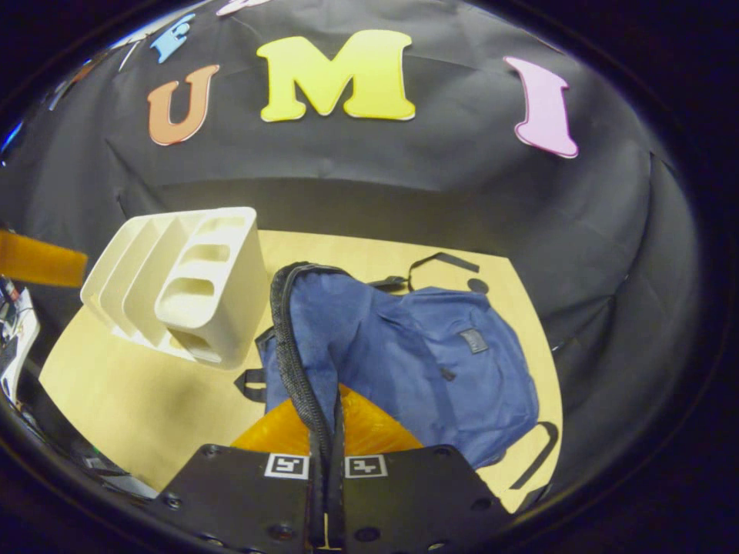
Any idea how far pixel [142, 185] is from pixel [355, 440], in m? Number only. 1.110
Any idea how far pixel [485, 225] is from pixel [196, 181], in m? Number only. 0.837
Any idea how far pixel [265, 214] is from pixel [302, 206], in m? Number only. 0.124
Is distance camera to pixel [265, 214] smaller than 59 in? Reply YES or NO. YES
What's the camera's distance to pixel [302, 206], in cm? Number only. 64.9
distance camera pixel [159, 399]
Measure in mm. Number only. 274
